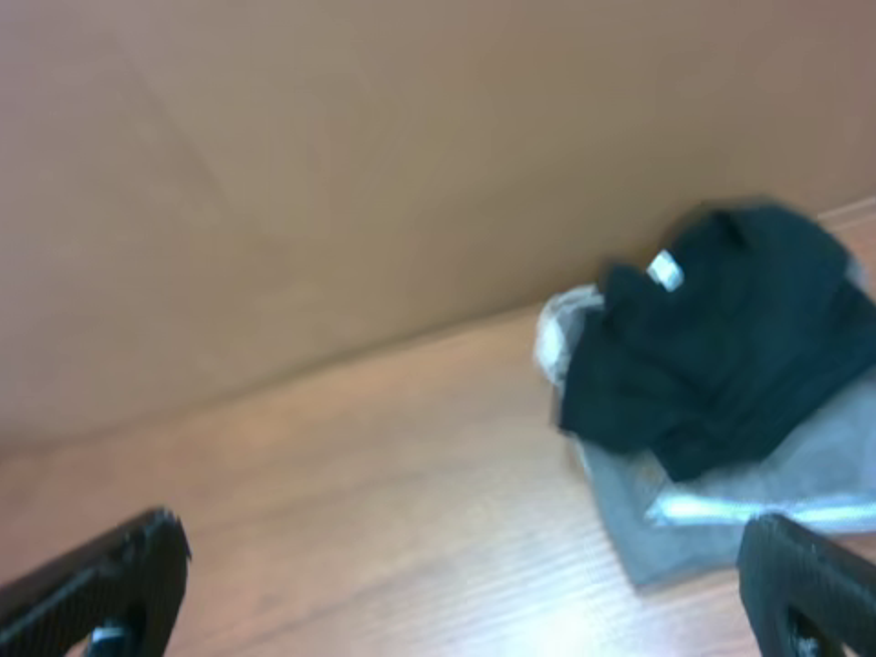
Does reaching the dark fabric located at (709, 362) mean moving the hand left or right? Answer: right
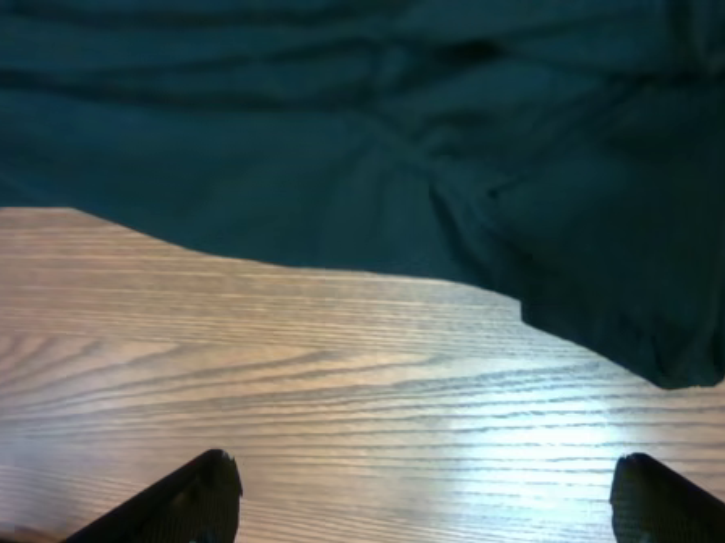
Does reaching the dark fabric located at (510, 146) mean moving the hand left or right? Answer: right
